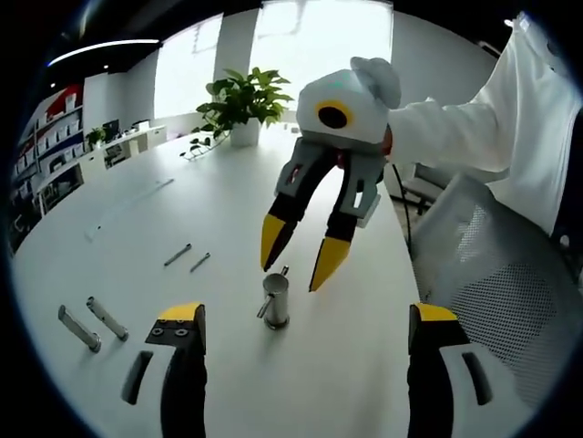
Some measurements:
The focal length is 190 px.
Prompt: Taking the pin @ (275, 299) as the closer one, how much farther is the point at (389, 248)?
Options: 0.154 meters | 0.339 meters
Response: 0.154 meters

Prompt: ok so the point at (218, 362) and the point at (288, 272), which one is further away from the camera in this shot
Options: the point at (218, 362) | the point at (288, 272)
Response: the point at (288, 272)

Prompt: What's the depth of the point at (374, 313) in this frame?
Options: 0.192 meters | 0.116 meters
Response: 0.192 meters

Prompt: The point at (170, 158) — depth?
Options: 0.985 meters | 0.368 meters | 0.602 meters | 1.613 meters
Response: 0.602 meters

